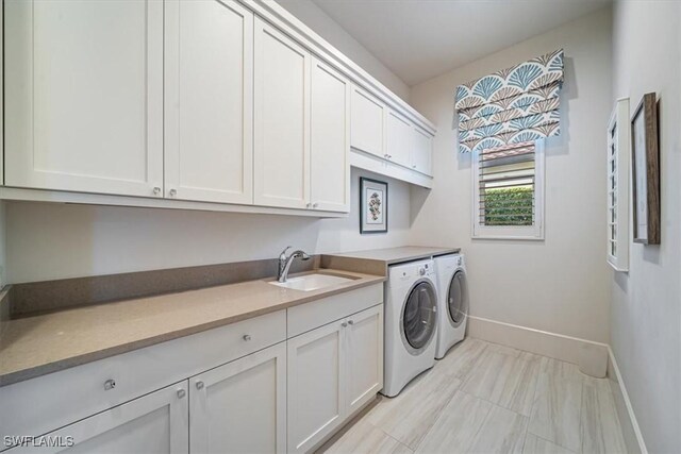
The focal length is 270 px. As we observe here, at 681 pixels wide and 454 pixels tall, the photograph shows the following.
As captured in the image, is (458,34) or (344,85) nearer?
(344,85)

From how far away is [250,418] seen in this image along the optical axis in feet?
3.59

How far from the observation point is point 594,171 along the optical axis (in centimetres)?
229

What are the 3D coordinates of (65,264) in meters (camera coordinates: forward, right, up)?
(1.10, -1.14, -0.15)

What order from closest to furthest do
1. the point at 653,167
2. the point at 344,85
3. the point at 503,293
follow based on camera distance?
1. the point at 653,167
2. the point at 344,85
3. the point at 503,293

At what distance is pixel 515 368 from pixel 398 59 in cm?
317

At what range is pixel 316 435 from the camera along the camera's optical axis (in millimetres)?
1362

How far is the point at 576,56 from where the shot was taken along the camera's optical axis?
7.69 ft

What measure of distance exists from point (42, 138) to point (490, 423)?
2.52 metres

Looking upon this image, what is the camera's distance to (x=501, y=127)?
2615mm

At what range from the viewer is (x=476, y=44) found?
2609 millimetres

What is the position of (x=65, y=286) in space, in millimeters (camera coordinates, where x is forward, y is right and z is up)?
(1091, -1122, -243)

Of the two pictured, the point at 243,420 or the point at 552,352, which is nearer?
the point at 243,420

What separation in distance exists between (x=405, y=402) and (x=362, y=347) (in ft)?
1.86

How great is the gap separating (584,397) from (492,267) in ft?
3.94

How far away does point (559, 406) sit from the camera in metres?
1.79

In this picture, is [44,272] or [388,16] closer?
[44,272]

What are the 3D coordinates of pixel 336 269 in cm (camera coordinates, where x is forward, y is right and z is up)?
(210, -3, -33)

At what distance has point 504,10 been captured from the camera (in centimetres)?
218

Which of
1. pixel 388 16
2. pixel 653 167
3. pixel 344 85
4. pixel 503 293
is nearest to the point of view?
pixel 653 167

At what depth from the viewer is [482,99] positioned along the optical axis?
2.73m

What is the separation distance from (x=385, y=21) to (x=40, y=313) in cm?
291

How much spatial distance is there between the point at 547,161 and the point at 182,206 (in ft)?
9.81
